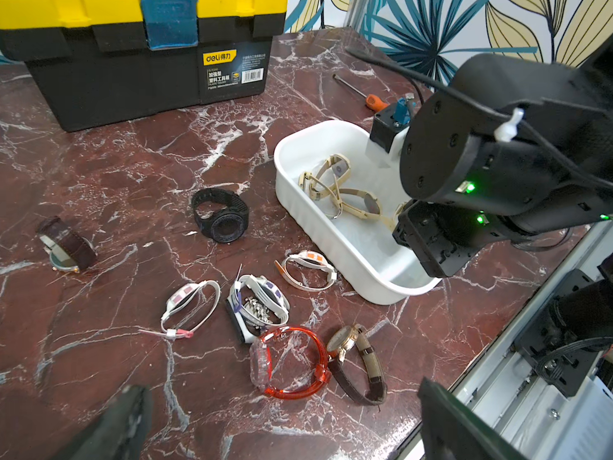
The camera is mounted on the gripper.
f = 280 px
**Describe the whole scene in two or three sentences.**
Several watches and bands lie scattered on a dark red, marbled surface, with more in a white plastic bin. A black robot arm with green lights reaches in over the bin from the right. A large box stands at the back, near a wall with a leafy pattern.

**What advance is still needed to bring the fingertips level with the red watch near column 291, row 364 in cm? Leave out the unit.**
13.9

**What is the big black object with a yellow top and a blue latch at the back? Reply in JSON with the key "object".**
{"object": "toolbox"}

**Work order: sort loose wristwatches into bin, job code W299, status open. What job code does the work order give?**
The job code is W299.

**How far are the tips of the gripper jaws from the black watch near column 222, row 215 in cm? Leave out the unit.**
24.1

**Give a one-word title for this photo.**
Sorting

